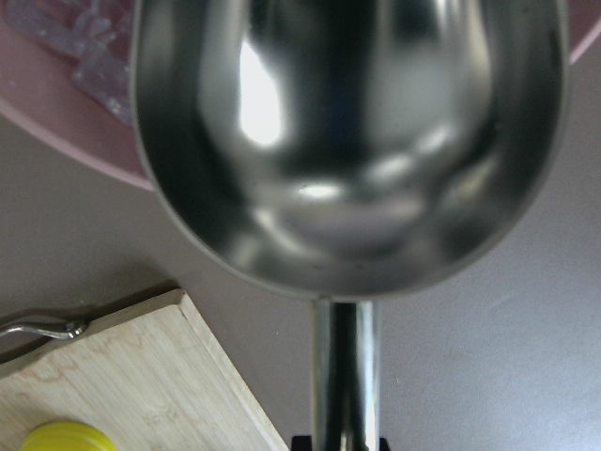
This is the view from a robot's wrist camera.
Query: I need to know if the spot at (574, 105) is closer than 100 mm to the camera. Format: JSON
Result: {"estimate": false}
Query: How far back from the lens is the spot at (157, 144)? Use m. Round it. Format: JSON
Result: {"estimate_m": 0.10}
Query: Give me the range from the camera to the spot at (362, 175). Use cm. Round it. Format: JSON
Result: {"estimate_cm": 11}
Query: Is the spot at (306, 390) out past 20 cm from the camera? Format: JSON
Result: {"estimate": true}
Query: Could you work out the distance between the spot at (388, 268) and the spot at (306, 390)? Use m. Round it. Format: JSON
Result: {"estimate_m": 0.22}
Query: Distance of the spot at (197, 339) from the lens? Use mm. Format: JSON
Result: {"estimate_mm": 249}
